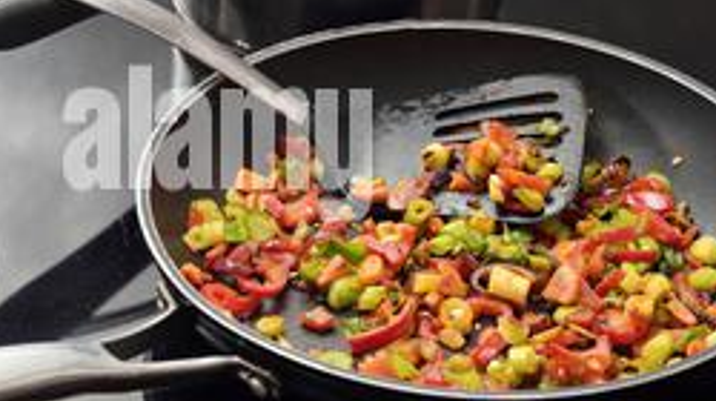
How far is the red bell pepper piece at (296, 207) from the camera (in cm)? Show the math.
Edges: (278, 211), (321, 211)
Actual span ~ 2.4 cm
Span in pixels = 321 - 278 = 43 px
Focal length ~ 1690 px
Distance from the camera = focal length * actual span / span in pixels = 1690 * 2.4 / 43 = 94.3 cm
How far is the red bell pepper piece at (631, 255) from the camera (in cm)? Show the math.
Edges: (611, 254), (657, 255)
Actual span ~ 2.4 cm
Span in pixels = sqrt((657 - 611)**2 + (255 - 254)**2) = 46 px
Distance from the camera = focal length * actual span / span in pixels = 1690 * 2.4 / 46 = 88.2 cm
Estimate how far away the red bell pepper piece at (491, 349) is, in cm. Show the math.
Edges: (472, 359), (502, 334)
Actual span ~ 1.9 cm
Span in pixels = sqrt((502 - 472)**2 + (359 - 334)**2) = 39 px
Distance from the camera = focal length * actual span / span in pixels = 1690 * 1.9 / 39 = 82.3 cm
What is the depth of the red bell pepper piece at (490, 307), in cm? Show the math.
Edges: (469, 305), (511, 307)
Actual span ~ 2.1 cm
Span in pixels = sqrt((511 - 469)**2 + (307 - 305)**2) = 42 px
Distance from the camera = focal length * actual span / span in pixels = 1690 * 2.1 / 42 = 84.5 cm
